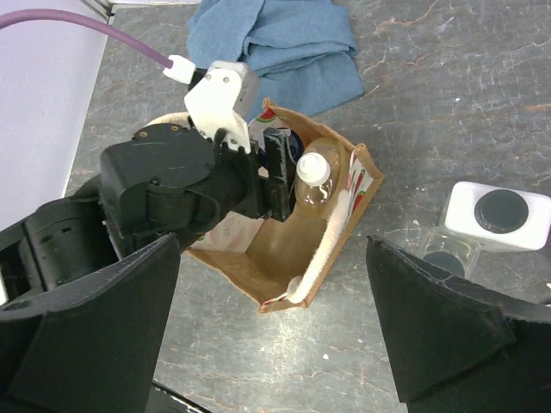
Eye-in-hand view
Input: which is deeper the spot at column 309, row 346 or the spot at column 447, row 255
Output: That's the spot at column 309, row 346.
Input: How far is the spot at column 202, row 345 located from the spot at column 209, row 285? Use inches.
Output: That's roughly 3.9 inches.
Input: How much further from the lens than the spot at column 275, row 148 is the spot at column 209, row 285? Use inches.
Output: 10.0 inches farther.
